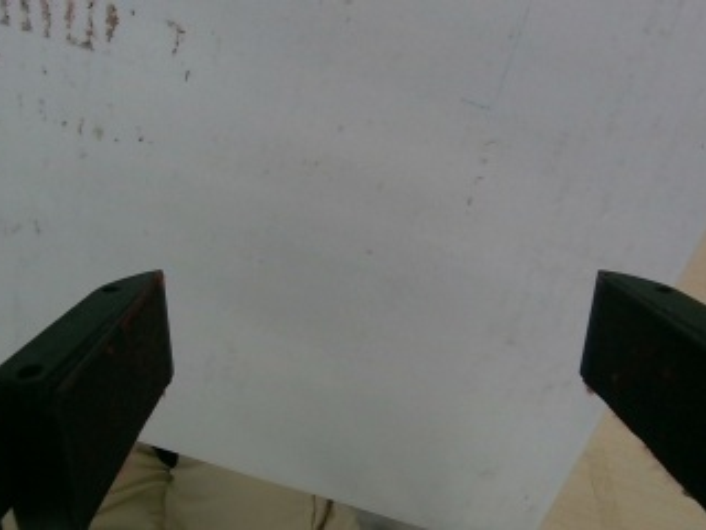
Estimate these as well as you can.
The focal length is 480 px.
distance from camera to the surface at <413, 252>?
0.257m from the camera.
What's the depth of the surface at <393, 277> in this frame?
The surface at <393, 277> sits about 0.262m away.
What's the distance from my viewpoint to the surface at <532, 436>?
About 0.286m from the camera.
Could you tell me how far apart the surface at <451, 232> and the surface at <532, 436> really are?
Somewhere around 0.134m.
Which has the larger distance to the camera, the surface at <451, 232> or the surface at <228, 460>?
The more distant is the surface at <228, 460>.
Tell me: the surface at <312, 281> or the surface at <332, 493>, which is nearer the camera?
The surface at <312, 281> is closer to the camera.
